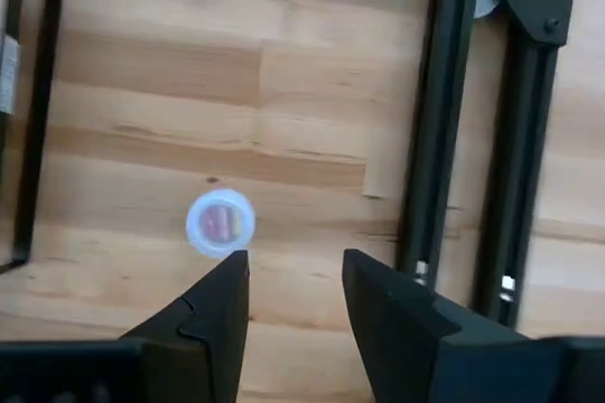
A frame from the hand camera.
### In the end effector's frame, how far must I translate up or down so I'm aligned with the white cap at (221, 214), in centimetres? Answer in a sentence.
The gripper's vertical error to the white cap at (221, 214), expressed in its own frame, is 3.1 cm down.

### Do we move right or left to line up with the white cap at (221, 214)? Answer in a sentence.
To center on the white cap at (221, 214), the arm must translate left.

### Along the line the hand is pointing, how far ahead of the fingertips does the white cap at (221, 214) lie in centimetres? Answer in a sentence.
The remaining forward travel before the fingers are even with the white cap at (221, 214) is 11.3 cm.

